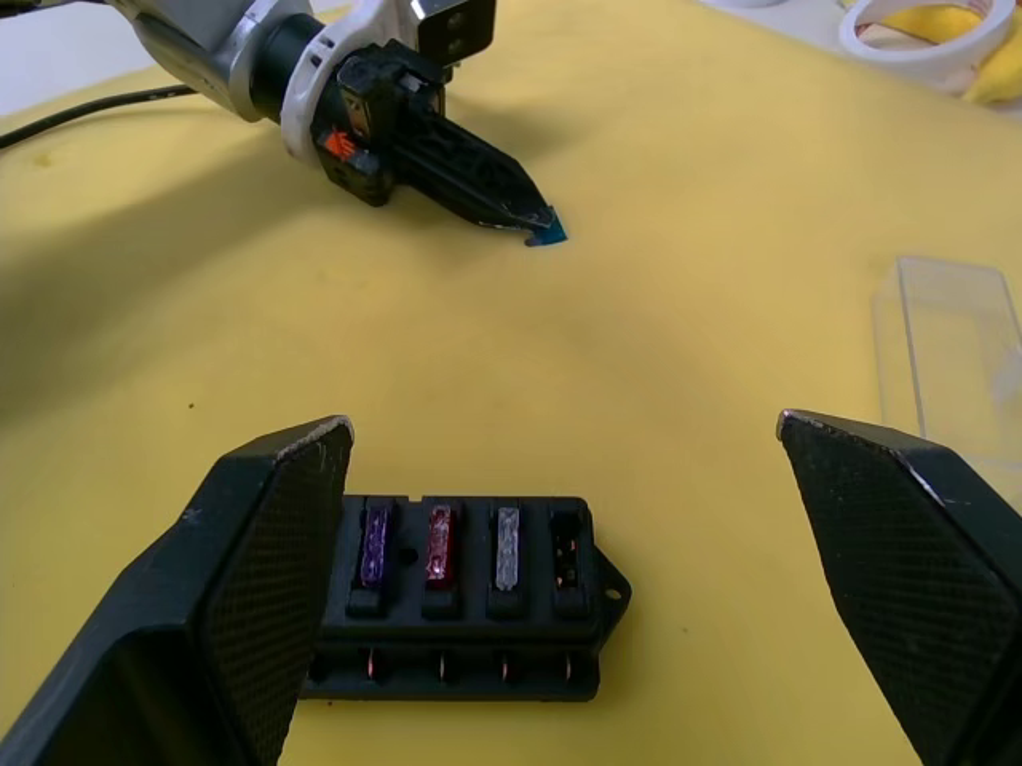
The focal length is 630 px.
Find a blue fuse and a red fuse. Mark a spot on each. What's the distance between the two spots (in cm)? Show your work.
Blue fuse: pixel (377, 514), depth ≈ 15.7 cm
Red fuse: pixel (441, 517), depth ≈ 15.6 cm
Gap across the image ≈ 1.6 cm
Depth gap = 15.7 - 15.6 = 0.1 cm
Distance = sqrt(gap across the image^2 + depth gap^2) = sqrt(1.6^2 + 0.1^2) = 1.6 cm
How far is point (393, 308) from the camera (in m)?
0.243
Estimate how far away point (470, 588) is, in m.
0.150
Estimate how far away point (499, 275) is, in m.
0.256
